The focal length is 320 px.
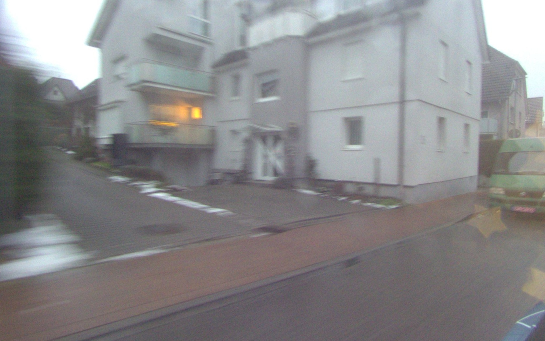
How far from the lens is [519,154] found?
11.0m

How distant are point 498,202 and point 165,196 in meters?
10.0

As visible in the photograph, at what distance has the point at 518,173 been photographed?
9682 millimetres

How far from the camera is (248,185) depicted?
13.8m

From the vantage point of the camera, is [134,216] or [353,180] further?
[353,180]

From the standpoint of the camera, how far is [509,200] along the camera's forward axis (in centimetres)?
961

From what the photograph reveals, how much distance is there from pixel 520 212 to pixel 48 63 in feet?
37.7

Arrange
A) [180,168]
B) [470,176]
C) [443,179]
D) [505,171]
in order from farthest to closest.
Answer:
[180,168] → [470,176] → [443,179] → [505,171]

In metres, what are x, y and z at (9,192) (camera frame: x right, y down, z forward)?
(-3.28, 0.27, 3.99)

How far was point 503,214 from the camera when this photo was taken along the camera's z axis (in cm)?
976

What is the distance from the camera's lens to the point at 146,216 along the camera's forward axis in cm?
705

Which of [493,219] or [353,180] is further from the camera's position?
[353,180]

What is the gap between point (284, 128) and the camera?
44.3 ft

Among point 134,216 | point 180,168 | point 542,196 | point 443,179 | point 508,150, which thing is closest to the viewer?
point 134,216

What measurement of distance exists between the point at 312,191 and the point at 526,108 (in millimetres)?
29366

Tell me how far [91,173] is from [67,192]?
635 centimetres

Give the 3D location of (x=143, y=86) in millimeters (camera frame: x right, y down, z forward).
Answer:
(-6250, -3916, 15447)

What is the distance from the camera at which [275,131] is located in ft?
46.7

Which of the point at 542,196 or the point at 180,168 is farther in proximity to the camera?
the point at 180,168

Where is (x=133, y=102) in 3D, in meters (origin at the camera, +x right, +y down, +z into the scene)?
(-7.54, -3.56, 17.37)

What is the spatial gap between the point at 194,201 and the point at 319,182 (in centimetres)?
602

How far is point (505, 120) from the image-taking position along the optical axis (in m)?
24.4

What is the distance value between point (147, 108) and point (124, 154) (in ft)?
8.63
